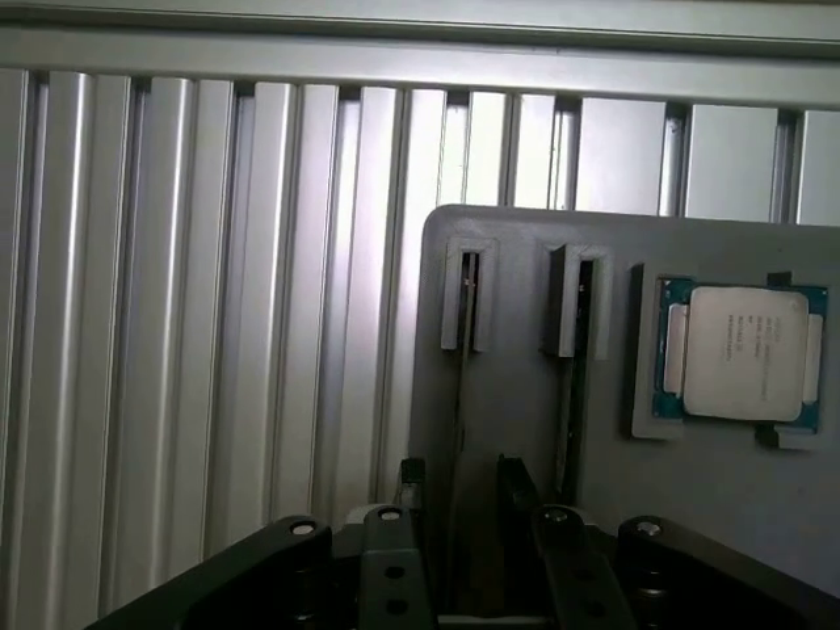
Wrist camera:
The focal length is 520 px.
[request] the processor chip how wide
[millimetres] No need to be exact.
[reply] 39
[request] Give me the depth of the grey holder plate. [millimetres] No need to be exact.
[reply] 180
